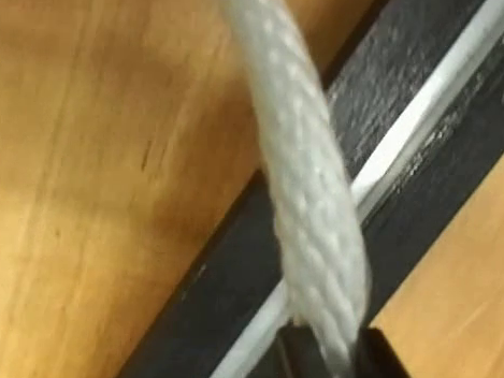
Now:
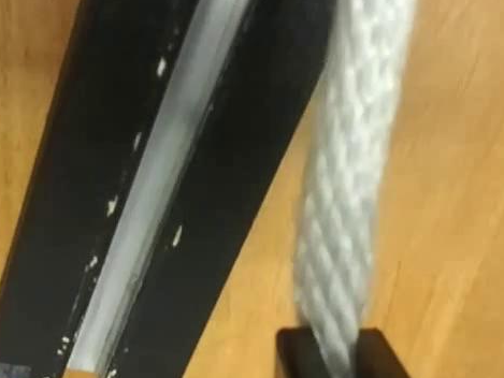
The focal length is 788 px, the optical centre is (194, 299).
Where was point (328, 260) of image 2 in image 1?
moved
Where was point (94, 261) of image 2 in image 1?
out of view
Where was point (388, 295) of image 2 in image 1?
out of view
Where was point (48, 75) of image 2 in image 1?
out of view
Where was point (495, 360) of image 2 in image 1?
out of view
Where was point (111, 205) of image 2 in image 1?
out of view
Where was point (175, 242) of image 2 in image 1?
out of view
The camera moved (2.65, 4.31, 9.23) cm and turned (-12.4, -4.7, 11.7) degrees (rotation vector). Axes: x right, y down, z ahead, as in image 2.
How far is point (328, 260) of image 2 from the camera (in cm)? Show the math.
Match in image 1: it moved, so can't triangulate
Estimated depth ≈ 15.8 cm
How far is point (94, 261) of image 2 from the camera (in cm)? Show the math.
Match in image 1: out of view, so can't triangulate
Estimated depth ≈ 24.6 cm
